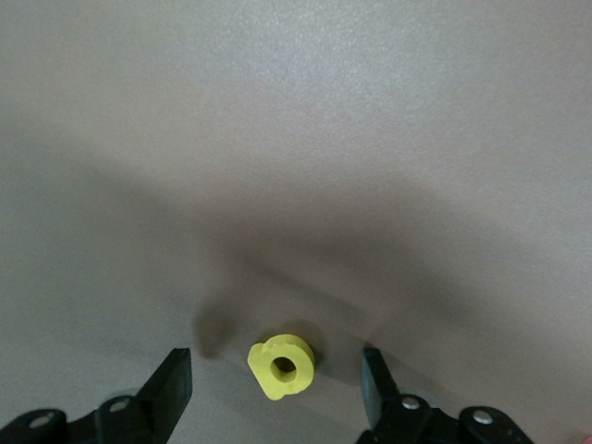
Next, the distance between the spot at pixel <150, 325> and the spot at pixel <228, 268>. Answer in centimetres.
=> 4.5 cm
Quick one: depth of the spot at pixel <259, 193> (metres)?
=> 0.136 m
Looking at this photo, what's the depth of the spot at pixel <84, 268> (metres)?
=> 0.149 m
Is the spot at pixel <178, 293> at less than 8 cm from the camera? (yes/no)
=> no
